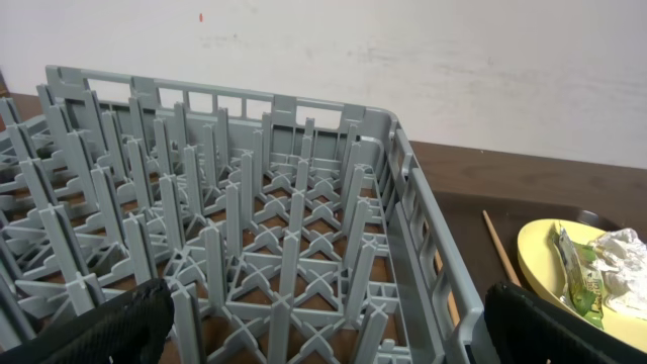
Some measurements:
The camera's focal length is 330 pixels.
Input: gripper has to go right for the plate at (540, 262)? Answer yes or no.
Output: Yes
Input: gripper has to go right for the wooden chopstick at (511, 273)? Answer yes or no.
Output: Yes
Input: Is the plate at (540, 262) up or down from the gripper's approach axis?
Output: Down
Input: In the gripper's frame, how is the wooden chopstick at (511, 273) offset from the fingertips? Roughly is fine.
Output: Right by 19 centimetres, down by 16 centimetres, forward by 20 centimetres
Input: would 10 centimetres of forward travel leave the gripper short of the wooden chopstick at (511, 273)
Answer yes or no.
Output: Yes
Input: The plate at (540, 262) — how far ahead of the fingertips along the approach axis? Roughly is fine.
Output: 21 centimetres
